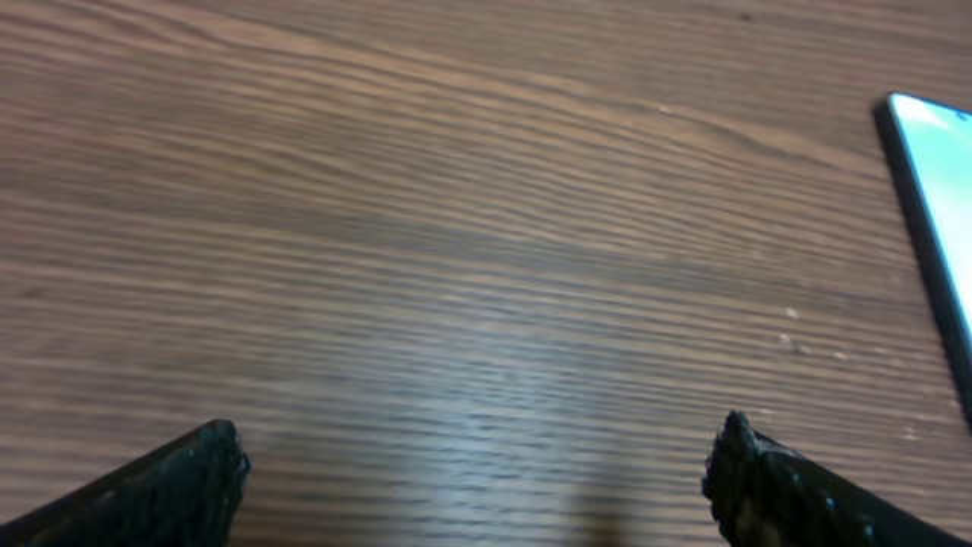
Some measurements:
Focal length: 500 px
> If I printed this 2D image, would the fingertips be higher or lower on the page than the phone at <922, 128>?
lower
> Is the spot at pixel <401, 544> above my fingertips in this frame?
no
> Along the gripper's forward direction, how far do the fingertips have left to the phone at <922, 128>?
14.9 centimeters
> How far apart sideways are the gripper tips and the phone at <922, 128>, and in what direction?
right by 19.0 centimeters
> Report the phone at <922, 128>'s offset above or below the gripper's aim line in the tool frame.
up by 3.6 centimeters
